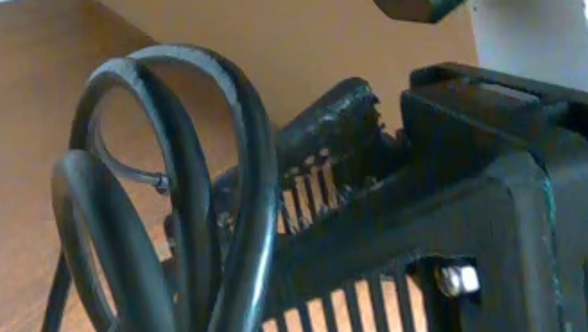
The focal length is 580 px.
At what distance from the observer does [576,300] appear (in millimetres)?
108

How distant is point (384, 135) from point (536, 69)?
52mm

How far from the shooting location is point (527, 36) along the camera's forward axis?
0.475 ft

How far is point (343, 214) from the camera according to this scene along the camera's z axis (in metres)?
0.114

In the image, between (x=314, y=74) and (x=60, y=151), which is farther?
(x=314, y=74)

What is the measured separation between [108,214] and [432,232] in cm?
5.9

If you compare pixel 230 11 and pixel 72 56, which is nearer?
pixel 72 56

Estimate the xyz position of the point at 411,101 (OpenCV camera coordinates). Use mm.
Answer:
(29, -16, 150)

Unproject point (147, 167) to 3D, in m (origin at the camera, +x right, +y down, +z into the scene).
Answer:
(-0.174, 0.002, 0.676)

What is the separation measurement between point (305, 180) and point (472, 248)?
3.37 inches

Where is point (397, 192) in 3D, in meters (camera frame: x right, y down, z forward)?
(0.018, 0.005, 0.111)

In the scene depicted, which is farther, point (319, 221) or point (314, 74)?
point (314, 74)

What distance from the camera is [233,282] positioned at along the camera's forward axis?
0.075m

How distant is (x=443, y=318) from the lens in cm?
11.4

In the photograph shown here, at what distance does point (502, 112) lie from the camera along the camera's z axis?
11.9 centimetres

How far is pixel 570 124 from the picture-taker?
0.116 metres

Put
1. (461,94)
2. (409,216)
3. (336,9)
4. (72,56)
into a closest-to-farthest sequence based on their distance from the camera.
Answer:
1. (409,216)
2. (461,94)
3. (72,56)
4. (336,9)

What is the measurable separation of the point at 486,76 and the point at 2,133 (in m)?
0.574

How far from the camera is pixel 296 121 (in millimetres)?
185

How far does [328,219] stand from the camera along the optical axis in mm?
115

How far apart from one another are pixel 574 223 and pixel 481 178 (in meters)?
0.018

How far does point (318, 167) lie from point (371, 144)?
18 millimetres

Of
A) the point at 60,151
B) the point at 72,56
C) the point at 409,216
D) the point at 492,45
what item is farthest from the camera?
the point at 72,56
